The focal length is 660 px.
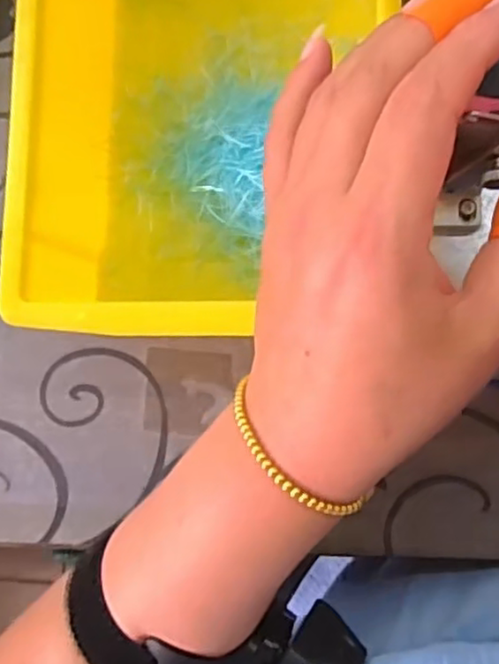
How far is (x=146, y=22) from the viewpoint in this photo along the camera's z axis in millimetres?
382

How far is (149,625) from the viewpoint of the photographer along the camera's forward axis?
246mm

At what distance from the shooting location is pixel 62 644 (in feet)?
0.854

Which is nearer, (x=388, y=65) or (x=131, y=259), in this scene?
(x=388, y=65)

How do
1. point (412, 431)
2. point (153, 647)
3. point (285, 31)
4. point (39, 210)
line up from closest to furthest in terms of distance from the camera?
point (412, 431), point (153, 647), point (39, 210), point (285, 31)

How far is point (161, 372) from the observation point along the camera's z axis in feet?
1.200

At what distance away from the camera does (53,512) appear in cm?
37.7

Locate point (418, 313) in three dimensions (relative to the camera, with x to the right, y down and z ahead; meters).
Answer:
(0.048, -0.005, 0.181)

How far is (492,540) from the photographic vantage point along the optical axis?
0.316 meters

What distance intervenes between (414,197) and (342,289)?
0.032 m

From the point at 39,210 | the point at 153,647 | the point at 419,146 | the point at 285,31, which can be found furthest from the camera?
the point at 285,31

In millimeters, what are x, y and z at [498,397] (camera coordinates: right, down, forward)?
(123, 32, 315)

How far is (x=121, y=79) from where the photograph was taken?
38.1cm

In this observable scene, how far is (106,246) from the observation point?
37.3 centimetres

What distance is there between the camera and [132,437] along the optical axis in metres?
0.365

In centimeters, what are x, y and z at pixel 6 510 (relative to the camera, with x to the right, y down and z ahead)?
(-13.2, 9.8, 38.3)

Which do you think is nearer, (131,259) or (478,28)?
(478,28)

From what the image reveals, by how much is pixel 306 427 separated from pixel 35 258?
0.172 meters

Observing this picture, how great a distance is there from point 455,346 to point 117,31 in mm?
295

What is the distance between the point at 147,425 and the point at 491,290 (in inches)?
8.84

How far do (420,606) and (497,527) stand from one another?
0.057 m

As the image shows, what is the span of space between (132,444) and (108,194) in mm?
138

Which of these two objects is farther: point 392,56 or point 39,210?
point 39,210
